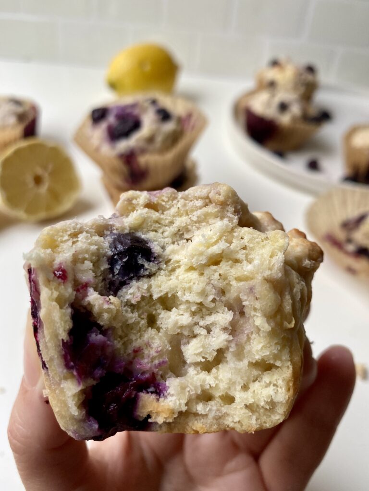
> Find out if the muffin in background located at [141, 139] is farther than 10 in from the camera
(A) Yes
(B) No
A
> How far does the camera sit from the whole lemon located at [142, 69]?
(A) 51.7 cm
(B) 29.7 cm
A
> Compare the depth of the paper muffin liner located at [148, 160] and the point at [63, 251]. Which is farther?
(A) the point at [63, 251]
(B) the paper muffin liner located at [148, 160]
B
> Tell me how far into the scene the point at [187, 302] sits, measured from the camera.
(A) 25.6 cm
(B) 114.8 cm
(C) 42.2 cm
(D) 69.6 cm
A
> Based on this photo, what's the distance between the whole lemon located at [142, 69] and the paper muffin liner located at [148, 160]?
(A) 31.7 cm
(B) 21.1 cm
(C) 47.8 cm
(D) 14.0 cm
D
